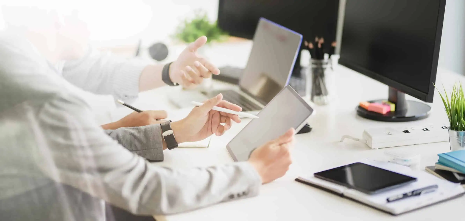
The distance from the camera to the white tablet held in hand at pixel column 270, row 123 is 1.6 m.
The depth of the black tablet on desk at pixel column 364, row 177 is 1.4 m.
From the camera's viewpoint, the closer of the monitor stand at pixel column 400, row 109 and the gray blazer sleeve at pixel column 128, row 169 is the gray blazer sleeve.
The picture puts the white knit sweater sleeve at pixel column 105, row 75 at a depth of 2.1 m.
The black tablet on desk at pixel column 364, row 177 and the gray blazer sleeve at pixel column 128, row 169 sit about 0.5 m from each other.
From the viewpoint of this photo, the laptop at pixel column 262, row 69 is 2.0 m away.
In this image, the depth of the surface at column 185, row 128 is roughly 1.6 m.
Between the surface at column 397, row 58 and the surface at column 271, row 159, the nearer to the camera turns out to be the surface at column 271, row 159.
